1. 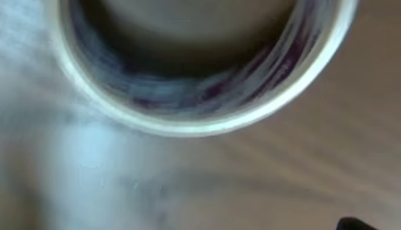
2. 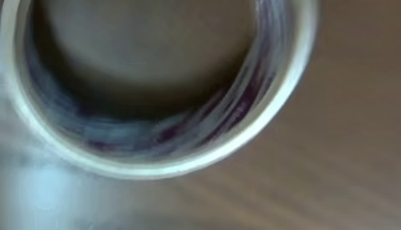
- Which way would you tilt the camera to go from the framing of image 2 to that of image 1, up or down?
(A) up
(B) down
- (B) down
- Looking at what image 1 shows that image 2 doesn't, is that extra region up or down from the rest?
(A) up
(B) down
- (B) down
